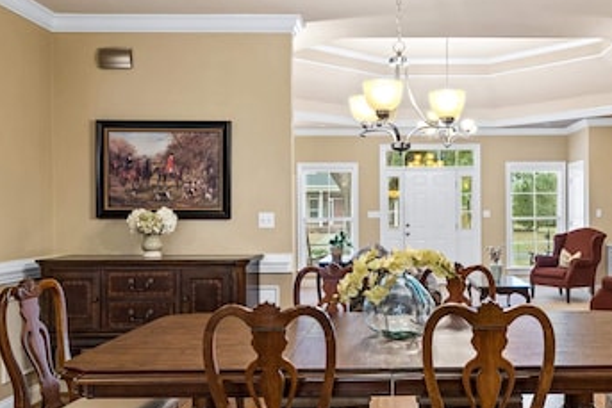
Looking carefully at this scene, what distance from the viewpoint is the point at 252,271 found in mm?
4539

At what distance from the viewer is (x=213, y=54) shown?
480 cm

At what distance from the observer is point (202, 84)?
4813mm

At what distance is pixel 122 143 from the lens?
16.1 ft

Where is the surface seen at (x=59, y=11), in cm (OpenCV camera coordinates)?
(-166, -133, 482)

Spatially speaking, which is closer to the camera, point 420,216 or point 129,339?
point 129,339

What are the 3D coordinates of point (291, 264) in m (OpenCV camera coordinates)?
(-0.09, 0.43, 4.77)

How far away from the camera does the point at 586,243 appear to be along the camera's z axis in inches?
321

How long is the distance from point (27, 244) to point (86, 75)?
1240 mm

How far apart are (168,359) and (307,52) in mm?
5629

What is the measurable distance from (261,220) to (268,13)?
1443mm

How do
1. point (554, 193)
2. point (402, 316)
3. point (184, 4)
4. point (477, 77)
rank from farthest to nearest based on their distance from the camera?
point (554, 193) > point (477, 77) > point (184, 4) > point (402, 316)

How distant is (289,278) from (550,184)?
264 inches

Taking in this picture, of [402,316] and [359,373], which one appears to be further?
[402,316]

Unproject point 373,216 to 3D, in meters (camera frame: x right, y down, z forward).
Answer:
(1.09, 0.20, 10.36)

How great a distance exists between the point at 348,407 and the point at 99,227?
2611mm

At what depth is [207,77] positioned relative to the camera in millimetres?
4807

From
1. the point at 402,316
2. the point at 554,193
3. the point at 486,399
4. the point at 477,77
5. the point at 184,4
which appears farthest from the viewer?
the point at 554,193

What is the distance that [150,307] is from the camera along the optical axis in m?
4.38

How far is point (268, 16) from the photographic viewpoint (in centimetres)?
468

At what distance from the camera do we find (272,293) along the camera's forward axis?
4.77 m

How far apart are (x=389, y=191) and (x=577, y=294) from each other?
331 cm

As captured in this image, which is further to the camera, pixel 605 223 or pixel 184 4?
pixel 605 223
